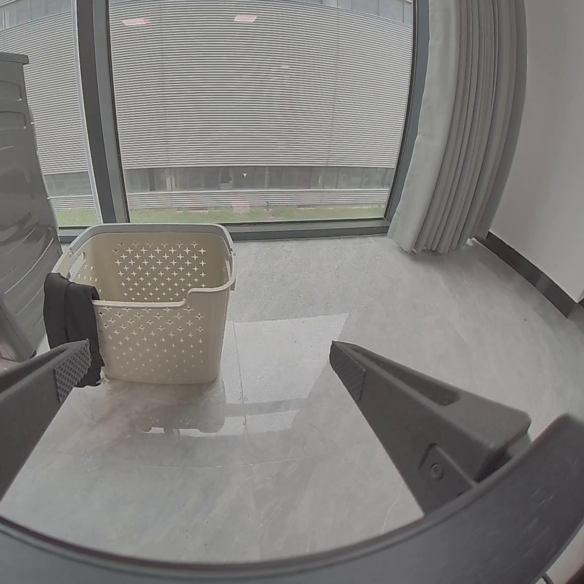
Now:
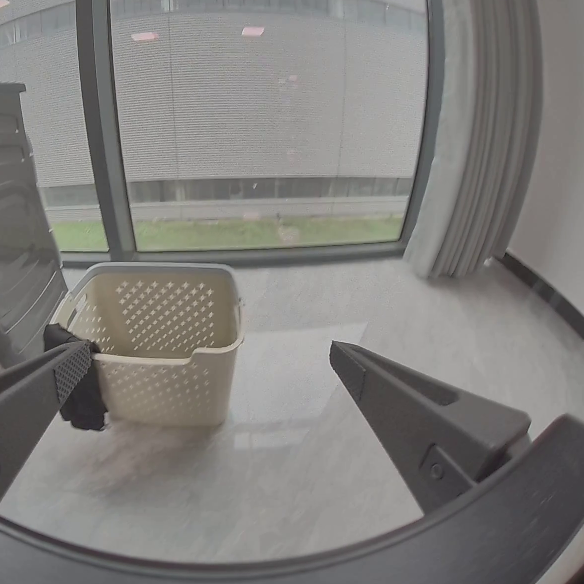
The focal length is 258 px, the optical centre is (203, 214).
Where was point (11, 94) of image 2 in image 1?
[16, 64]
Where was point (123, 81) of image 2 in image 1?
[119, 61]
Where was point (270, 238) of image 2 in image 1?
[259, 214]
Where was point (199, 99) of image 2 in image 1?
[192, 79]
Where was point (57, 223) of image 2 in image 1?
[52, 200]
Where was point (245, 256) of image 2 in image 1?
[235, 230]
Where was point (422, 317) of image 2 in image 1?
[405, 288]
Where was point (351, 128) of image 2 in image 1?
[337, 109]
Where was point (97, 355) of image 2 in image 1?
[96, 302]
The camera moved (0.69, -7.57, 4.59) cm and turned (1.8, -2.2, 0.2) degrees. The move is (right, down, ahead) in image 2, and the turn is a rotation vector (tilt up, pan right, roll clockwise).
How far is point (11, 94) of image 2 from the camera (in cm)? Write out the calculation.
Match in image 1: (16, 64)
Lens distortion: too large to triangulate
Depth by eye ≈ 55.4 cm
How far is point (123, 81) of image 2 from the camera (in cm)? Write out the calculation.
Match in image 1: (119, 61)
Lens distortion: too large to triangulate
Depth by eye ≈ 95.7 cm
